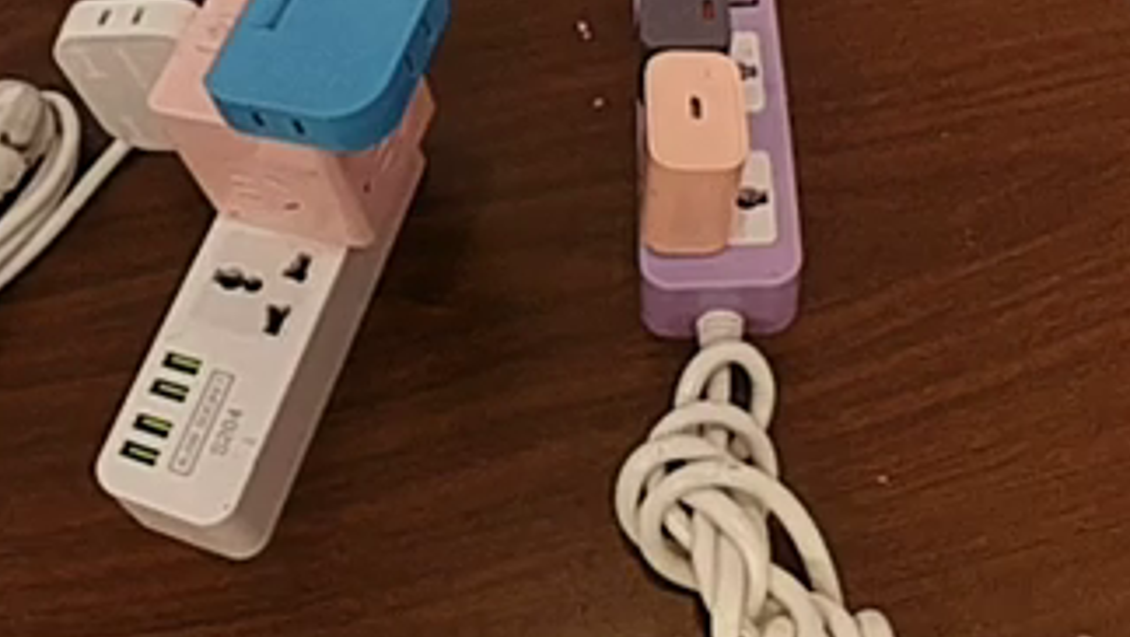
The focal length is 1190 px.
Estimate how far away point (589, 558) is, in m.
0.33
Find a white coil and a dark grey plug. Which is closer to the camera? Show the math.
White coil: pixel (785, 596), depth ≈ 27.5 cm
Dark grey plug: pixel (687, 12), depth ≈ 35.3 cm
Comparison: 27.5 < 35.3
Closer to the camera: white coil
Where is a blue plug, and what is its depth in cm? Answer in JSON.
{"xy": [327, 36], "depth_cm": 31.6}
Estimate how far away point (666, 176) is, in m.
0.32
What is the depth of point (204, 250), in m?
0.38
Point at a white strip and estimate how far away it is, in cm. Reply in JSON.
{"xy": [236, 369], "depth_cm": 34.9}
